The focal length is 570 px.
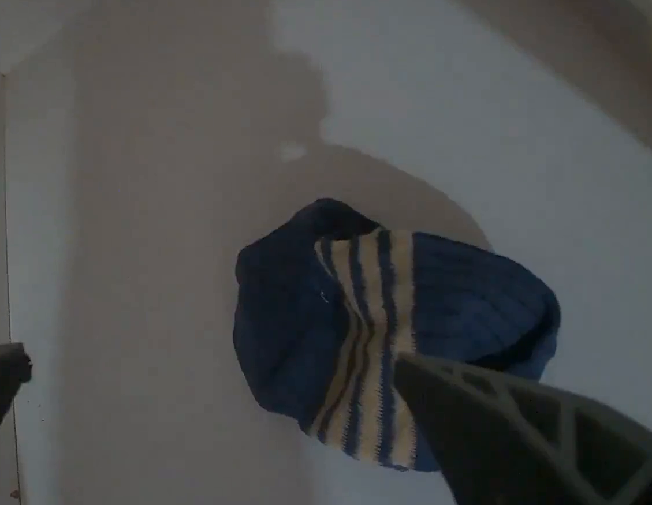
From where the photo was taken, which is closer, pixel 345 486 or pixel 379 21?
pixel 345 486

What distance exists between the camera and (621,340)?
0.220m

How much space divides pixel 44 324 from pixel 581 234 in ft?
1.022

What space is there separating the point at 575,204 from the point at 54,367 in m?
0.299

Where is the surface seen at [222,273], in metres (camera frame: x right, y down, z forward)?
(-0.053, 0.013, 0.304)

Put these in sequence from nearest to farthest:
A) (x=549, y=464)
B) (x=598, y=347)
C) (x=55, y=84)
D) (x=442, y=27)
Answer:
(x=549, y=464)
(x=598, y=347)
(x=442, y=27)
(x=55, y=84)

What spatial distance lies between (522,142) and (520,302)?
9.7cm

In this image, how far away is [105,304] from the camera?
331mm

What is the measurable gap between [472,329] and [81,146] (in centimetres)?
32.3

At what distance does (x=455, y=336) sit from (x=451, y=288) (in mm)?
15

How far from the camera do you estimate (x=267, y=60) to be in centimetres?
34.8

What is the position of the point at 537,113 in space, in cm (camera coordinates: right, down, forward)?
(9.8, -6.2, 26.4)

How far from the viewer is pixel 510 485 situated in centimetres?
8.4

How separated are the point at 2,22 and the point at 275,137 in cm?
31.0

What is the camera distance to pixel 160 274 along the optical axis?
1.051ft

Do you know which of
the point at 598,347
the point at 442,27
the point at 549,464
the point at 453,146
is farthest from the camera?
the point at 442,27

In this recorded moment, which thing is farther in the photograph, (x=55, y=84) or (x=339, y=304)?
(x=55, y=84)

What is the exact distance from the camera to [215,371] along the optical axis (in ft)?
0.935

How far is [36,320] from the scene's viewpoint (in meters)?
0.352

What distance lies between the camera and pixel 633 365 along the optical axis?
0.216 metres

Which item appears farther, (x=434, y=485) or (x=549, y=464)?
(x=434, y=485)

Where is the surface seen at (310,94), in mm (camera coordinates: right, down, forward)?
(-6, -91, 323)

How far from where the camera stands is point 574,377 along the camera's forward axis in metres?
0.223
